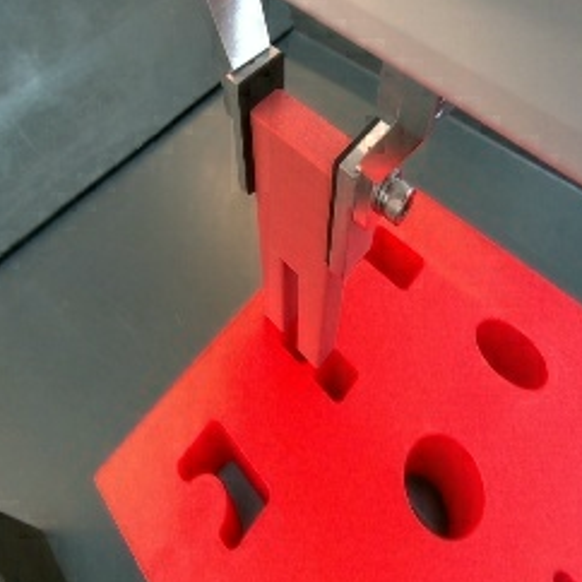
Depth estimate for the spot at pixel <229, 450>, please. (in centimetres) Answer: 21.1cm
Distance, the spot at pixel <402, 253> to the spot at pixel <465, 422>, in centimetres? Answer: 8.7cm
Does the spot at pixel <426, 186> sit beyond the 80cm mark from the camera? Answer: No
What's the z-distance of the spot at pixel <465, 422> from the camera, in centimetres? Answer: 18.4cm
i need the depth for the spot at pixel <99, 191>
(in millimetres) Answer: 334mm
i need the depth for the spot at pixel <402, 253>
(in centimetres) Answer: 23.9cm
